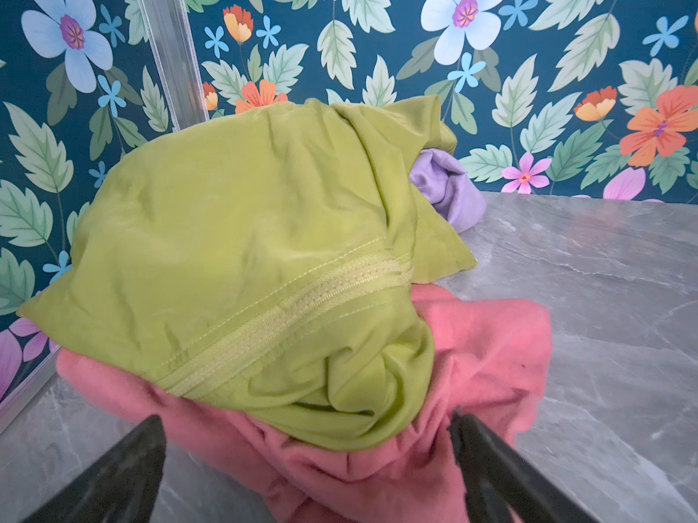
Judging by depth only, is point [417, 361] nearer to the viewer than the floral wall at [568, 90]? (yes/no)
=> Yes
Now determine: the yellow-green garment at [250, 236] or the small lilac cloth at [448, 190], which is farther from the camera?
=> I'd go with the small lilac cloth.
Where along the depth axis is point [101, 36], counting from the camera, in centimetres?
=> Its depth is about 27.9cm.
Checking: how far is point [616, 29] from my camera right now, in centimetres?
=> Its depth is about 35.1cm.
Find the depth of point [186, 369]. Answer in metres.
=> 0.133m.
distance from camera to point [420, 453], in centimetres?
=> I'd estimate 15.1cm.
